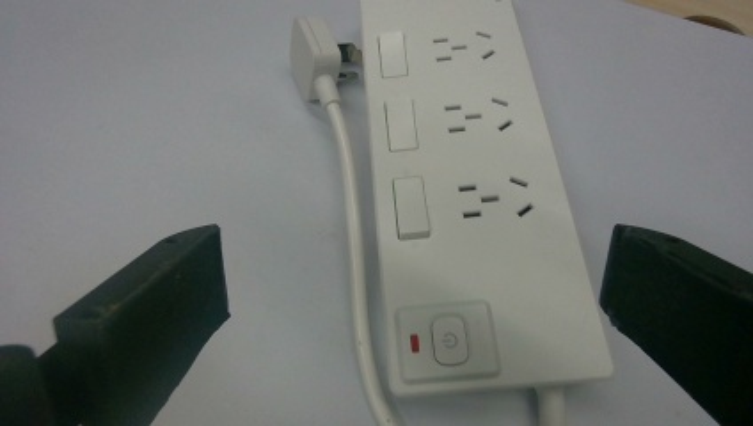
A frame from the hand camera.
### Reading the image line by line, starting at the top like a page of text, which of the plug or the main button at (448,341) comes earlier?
the plug

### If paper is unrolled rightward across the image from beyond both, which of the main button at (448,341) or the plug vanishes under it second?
the main button

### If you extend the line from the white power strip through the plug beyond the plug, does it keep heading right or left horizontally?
left

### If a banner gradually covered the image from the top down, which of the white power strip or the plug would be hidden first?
the plug

